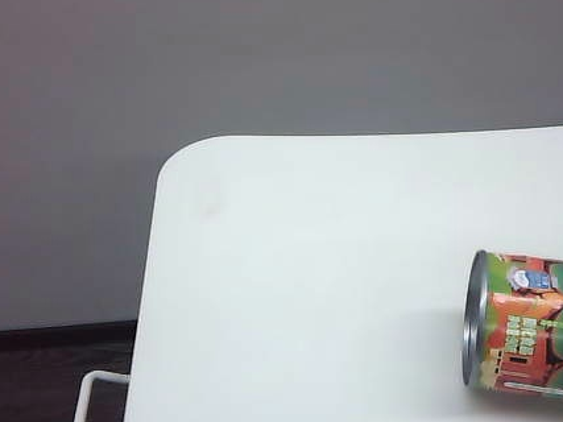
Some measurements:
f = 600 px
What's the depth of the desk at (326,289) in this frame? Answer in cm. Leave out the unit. 34.8
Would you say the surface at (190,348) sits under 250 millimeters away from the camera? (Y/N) N.
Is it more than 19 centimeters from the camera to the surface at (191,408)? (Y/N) Y.
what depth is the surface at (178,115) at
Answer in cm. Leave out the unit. 84.7
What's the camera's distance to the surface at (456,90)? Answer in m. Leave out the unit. 0.833
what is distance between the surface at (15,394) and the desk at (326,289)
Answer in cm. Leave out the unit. 101.7
